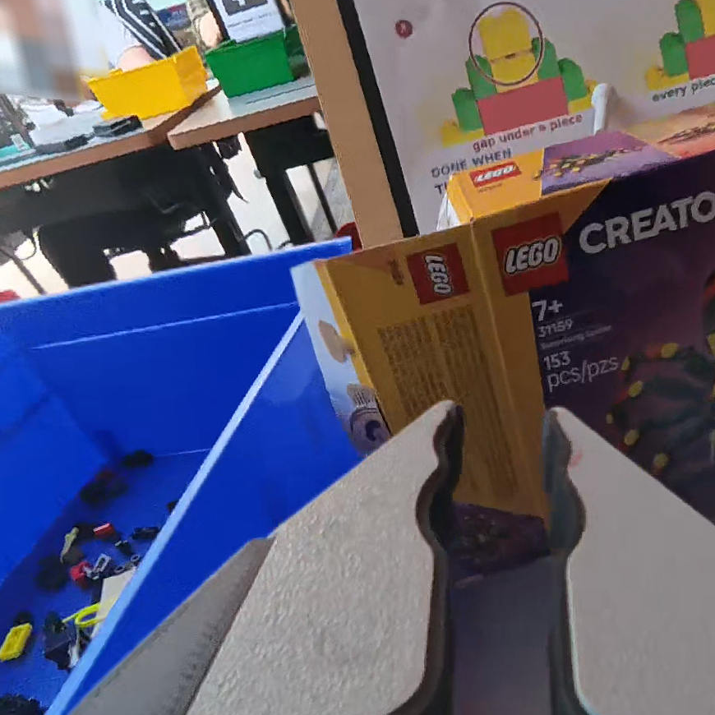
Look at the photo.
farther of the surface at (x=468, y=334) and the surface at (x=155, y=225) ... the surface at (x=155, y=225)
true distance the surface at (x=88, y=202) to the surface at (x=214, y=403) ... 1644 mm
greater camera distance (the surface at (x=705, y=367), the surface at (x=88, y=202)) ... the surface at (x=88, y=202)
the surface at (x=495, y=583) depth estimate ... 249 mm
